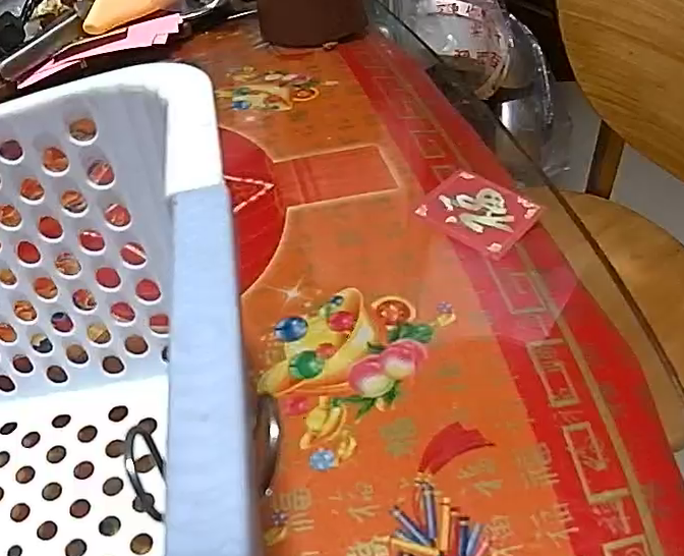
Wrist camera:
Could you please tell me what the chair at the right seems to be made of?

Light brown wood

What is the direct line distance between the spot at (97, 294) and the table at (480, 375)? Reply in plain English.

The direct distance between the spot at (97, 294) and the table at (480, 375) works out to 14.3 centimetres.

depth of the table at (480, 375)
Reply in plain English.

The z-distance from the camera to the table at (480, 375) is 23.4 centimetres.

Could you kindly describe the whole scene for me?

A table with a bright red and orange festive design fills most of the view, and a white perforated basket stands on it at the left. A small red diamond-shaped decoration with a gold Chinese character lies near the table's right edge, while pink papers and other items are gathered at the top left. A wooden chair and some clear plastic wrapping can be seen beyond the table on the right.

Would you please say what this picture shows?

A white basket with round holes sits on a table with a festive red and orange covering, with a wooden chair beside it.

